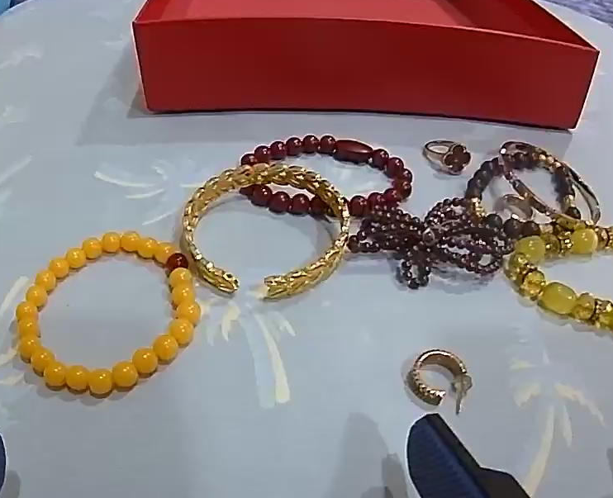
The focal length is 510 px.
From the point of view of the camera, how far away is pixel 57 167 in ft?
0.684

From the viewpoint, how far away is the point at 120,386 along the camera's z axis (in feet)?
0.447

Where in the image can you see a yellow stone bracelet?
(586, 275)

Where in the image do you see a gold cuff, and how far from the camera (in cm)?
[202, 225], 18.8 cm

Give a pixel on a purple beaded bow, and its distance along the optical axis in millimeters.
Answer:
(430,242), 176 millimeters

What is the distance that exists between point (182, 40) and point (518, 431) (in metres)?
0.205

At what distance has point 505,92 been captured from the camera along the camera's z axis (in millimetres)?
243

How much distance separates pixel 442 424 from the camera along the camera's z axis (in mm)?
109

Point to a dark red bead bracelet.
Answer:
(392, 168)

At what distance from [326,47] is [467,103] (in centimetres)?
7.9

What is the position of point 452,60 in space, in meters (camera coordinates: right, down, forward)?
(0.074, -0.090, 0.229)

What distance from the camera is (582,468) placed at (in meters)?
0.127

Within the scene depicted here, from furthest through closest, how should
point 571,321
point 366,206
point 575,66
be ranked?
point 575,66
point 366,206
point 571,321

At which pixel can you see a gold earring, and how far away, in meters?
(438,378), 0.148 meters

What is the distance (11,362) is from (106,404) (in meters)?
0.037

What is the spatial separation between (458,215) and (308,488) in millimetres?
118

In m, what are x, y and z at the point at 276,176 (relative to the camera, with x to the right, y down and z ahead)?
(-0.011, -0.028, 0.196)

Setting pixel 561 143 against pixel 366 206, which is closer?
pixel 366 206

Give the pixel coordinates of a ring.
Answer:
[443,152]

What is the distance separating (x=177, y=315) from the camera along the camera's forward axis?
0.152m

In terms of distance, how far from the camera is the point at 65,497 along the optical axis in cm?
11.0

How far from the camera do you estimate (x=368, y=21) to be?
21.4 centimetres

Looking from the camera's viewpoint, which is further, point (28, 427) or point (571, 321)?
point (571, 321)
